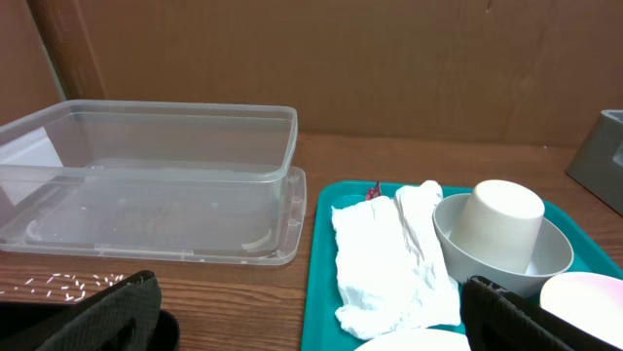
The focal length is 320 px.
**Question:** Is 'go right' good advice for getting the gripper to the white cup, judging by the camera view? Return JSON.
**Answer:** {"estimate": "yes"}

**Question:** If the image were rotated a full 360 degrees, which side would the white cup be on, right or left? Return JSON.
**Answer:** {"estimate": "right"}

